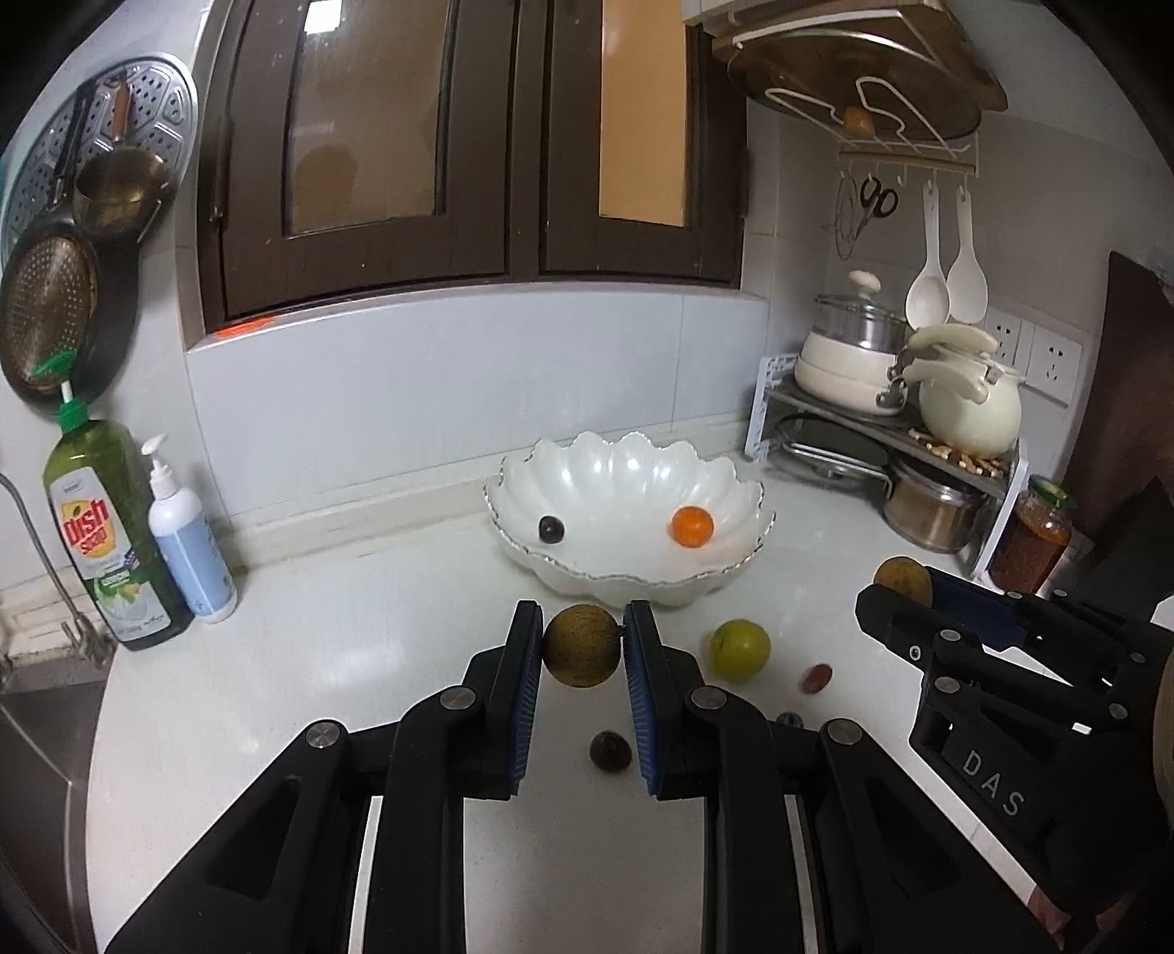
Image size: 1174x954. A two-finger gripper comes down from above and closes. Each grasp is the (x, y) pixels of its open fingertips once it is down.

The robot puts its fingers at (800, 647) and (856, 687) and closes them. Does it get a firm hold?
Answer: No

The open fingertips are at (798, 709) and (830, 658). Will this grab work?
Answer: Yes

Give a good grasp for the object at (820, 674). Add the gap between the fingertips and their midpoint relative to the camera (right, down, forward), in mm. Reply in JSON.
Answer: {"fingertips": [[796, 671], [834, 694]], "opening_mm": 40, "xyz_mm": [190, 150, 310]}

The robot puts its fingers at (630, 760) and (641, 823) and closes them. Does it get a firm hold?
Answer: No

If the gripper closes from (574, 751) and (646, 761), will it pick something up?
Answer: Yes

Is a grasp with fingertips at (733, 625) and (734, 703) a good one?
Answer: Yes

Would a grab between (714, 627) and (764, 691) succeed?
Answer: Yes

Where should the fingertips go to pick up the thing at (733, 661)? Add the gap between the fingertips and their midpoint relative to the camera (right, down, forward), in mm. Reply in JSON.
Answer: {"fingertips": [[693, 653], [776, 672]], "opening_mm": 70, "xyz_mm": [119, 129, 322]}

